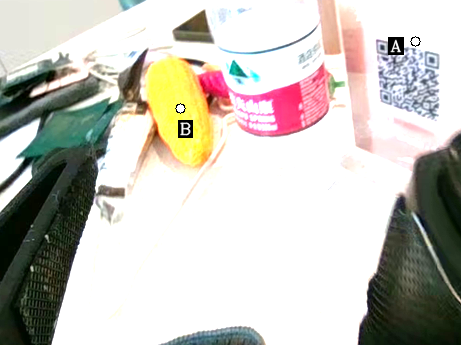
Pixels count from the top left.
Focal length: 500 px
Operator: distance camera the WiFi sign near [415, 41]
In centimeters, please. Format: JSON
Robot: {"value_cm": 26.9}
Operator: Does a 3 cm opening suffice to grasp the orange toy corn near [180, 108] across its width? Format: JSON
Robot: {"value": false}
